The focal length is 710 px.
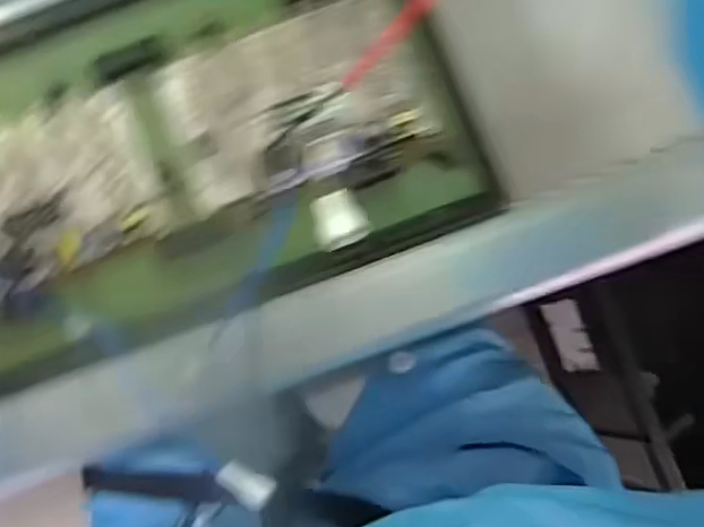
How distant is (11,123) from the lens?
39.0cm

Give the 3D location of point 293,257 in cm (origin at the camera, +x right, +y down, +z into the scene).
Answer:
(-3.5, -0.3, 41.4)

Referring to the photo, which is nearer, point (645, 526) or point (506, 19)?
point (645, 526)

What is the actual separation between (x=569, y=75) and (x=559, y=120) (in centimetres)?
2.8

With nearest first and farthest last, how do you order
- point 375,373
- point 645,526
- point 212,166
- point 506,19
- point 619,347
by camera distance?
point 645,526
point 212,166
point 506,19
point 375,373
point 619,347

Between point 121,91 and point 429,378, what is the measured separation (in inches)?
12.49

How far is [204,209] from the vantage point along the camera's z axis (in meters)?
0.402

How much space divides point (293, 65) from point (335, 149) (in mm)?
51

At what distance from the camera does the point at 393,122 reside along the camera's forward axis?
16.29 inches

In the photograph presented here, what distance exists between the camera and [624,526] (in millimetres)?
264

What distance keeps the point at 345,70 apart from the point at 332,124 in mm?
30

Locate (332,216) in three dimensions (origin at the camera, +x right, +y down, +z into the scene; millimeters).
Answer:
(-13, -26, 413)

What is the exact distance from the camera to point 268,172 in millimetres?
404

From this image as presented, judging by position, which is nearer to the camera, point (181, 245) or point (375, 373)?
point (181, 245)

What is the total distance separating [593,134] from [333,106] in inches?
7.52

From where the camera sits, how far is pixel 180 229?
0.401 meters

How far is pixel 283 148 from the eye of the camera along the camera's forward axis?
40.4cm

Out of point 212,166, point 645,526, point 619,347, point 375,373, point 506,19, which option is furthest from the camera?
point 619,347

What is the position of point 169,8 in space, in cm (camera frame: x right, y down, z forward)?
(-10.8, -14.9, 42.5)

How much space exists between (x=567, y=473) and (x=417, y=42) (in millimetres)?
302

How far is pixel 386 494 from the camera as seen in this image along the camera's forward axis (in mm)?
462

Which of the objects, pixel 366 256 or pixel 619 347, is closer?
pixel 366 256

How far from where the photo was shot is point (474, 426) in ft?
1.748
